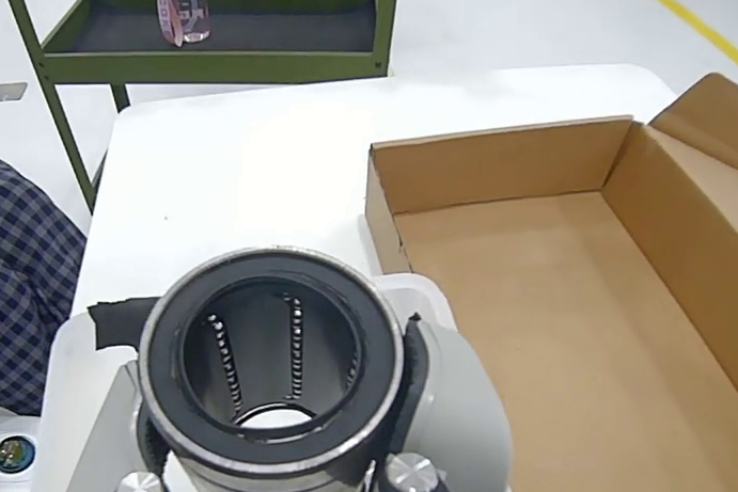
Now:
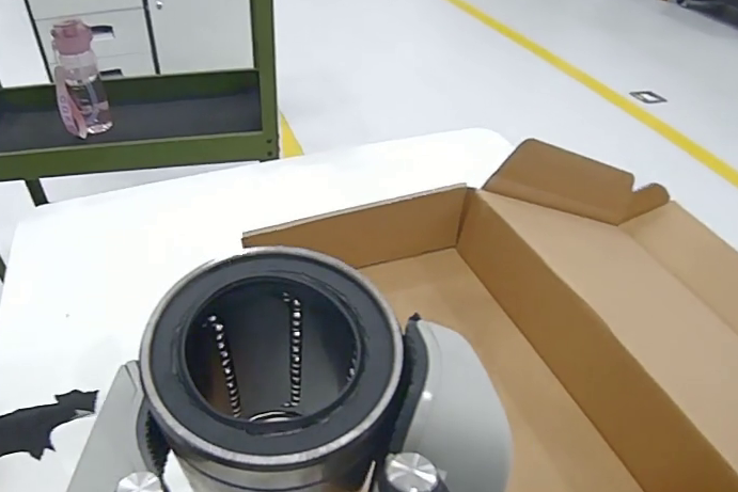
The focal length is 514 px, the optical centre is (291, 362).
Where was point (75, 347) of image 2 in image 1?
[170, 249]
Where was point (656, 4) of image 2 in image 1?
out of view
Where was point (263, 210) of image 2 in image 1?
[379, 129]
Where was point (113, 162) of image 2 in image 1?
[208, 71]
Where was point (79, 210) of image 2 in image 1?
[179, 111]
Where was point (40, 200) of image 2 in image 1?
[123, 105]
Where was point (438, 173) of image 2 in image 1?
[579, 109]
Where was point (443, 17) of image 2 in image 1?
out of view
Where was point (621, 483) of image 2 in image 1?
out of view
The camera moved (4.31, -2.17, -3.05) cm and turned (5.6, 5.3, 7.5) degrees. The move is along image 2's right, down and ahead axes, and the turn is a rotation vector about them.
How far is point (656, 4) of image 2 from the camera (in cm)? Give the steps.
In image 1: out of view, so can't triangulate
Estimated depth ≈ 266.2 cm
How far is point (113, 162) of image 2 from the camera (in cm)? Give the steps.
In image 1: (208, 71)
Lens distortion: small
Corrected for the turn = (208, 71) rotated by (-5.6, -5.3, -7.5) degrees = (130, 144)
Parallax in y = 144 - 162 = -18 px
Pixels from centre = 144 - 362 = -218 px
Depth = (focal length * move down - pixels from centre * move ahead) / parallax = (514 * (-2.17) - (-218) * (-3.05)) / (-18) = (-1115.38 - 664.9) / (-18) = -1780.28 / (-18) = 98.9 cm
